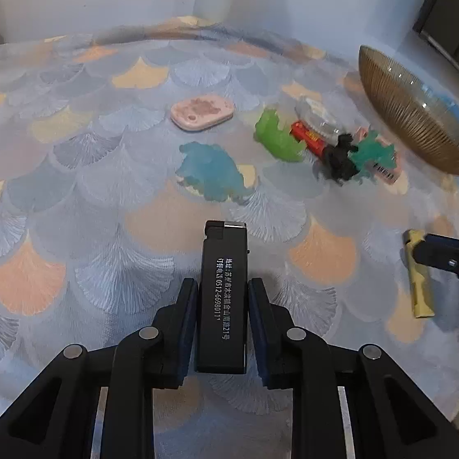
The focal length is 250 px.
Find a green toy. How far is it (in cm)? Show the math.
Location: (284, 147)
Opposite edges: (259, 118), (299, 161)
Size in the image = sqrt((299 - 259)^2 + (161 - 118)^2) = 59 px
Real size: about 4.6 cm
Depth = focal length * real size / size in the image = 250 * 4.6 / 59 = 19.5 cm
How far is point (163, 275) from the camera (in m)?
0.130
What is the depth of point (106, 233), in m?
0.134
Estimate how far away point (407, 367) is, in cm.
12.3
